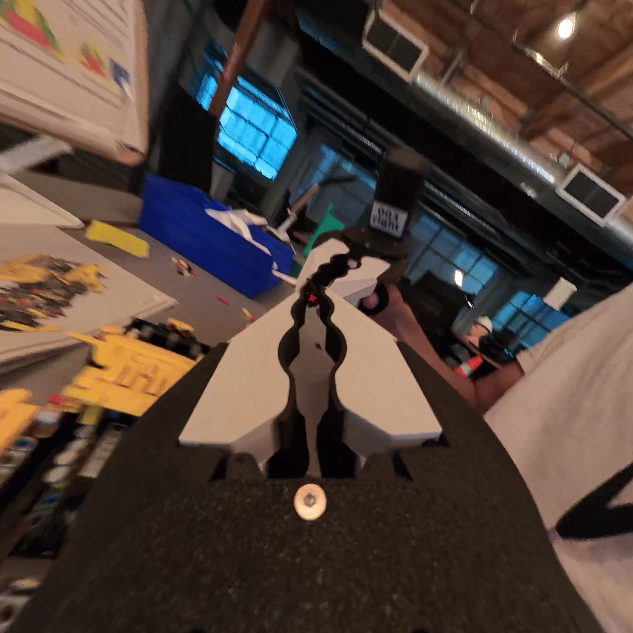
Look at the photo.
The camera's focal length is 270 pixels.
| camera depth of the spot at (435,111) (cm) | 308 |
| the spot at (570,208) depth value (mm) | 3232 |
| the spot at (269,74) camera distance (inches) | 186 |
